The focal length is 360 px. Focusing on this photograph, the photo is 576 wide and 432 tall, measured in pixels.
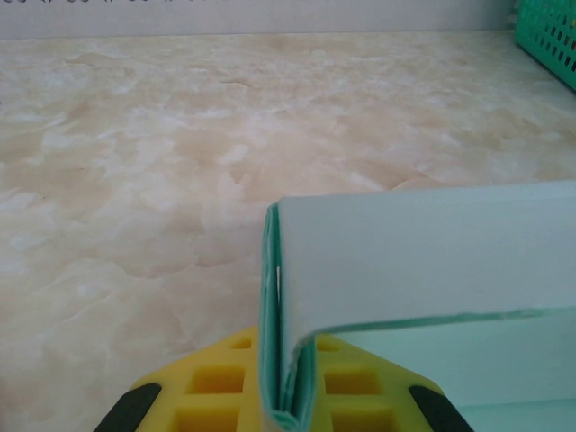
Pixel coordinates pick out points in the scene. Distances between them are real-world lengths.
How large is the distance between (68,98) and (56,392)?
0.24 meters

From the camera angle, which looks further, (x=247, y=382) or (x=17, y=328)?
(x=17, y=328)

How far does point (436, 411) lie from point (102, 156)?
0.25 meters

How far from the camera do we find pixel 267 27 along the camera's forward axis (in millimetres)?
387

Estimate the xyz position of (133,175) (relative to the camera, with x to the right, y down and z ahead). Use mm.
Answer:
(-95, -28, 226)

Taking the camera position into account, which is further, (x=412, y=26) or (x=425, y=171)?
(x=412, y=26)

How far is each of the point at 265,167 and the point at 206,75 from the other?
14.4 cm

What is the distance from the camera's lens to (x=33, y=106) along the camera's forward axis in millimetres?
281

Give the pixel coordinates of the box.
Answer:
(423, 252)

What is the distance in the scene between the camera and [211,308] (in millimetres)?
164

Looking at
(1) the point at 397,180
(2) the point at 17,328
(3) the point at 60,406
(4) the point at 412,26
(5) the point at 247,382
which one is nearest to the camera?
(5) the point at 247,382

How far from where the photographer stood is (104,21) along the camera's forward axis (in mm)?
367

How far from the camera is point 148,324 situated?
0.519ft

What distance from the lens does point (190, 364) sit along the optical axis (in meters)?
0.07

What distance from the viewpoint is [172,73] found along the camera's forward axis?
1.063 feet

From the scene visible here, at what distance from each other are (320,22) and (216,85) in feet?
0.54

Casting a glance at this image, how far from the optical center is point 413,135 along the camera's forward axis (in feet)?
0.86

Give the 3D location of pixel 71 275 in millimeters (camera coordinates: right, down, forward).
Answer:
(-104, 28, 174)
